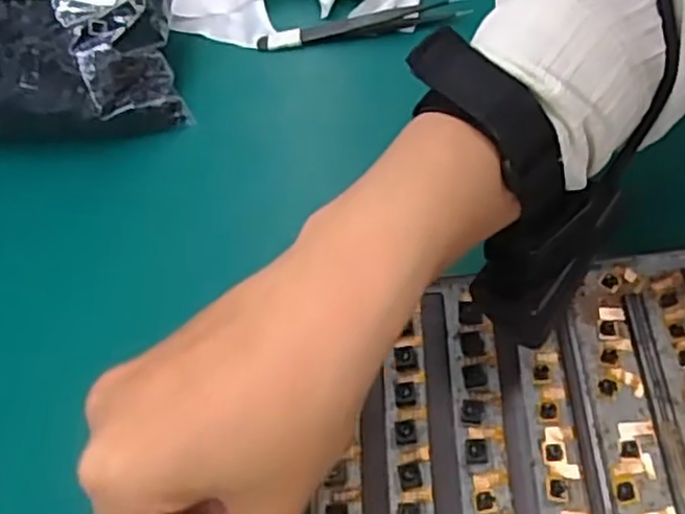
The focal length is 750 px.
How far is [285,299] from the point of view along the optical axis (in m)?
0.233

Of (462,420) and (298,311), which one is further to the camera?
(462,420)

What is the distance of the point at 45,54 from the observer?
1.305ft

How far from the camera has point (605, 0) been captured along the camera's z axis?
0.257 m

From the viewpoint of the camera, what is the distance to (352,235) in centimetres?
23.5

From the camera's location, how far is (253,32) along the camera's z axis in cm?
44.7

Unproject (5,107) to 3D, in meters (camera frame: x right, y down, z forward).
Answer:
(-0.179, -0.082, 0.415)

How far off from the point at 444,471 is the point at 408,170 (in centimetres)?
12.5

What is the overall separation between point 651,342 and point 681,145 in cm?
9.0

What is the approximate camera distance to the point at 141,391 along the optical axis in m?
0.235

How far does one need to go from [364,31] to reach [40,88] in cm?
17.9

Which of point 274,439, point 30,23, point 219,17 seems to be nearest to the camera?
point 274,439

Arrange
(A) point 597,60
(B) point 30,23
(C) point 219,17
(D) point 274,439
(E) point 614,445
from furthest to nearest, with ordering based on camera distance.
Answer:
(C) point 219,17
(B) point 30,23
(E) point 614,445
(A) point 597,60
(D) point 274,439

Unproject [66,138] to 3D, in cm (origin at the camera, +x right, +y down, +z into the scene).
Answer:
(-15.0, -6.7, 42.4)

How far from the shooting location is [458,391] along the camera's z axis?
12.37 inches

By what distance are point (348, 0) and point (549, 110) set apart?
0.243 metres

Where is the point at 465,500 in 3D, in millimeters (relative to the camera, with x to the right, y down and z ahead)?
(47, 90, 292)

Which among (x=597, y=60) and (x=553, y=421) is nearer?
(x=597, y=60)

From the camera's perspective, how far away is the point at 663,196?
0.327 metres

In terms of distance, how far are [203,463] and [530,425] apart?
0.448 ft

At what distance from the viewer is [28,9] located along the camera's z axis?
39.9 centimetres

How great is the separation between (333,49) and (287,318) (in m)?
0.252

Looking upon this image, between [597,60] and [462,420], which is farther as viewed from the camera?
[462,420]
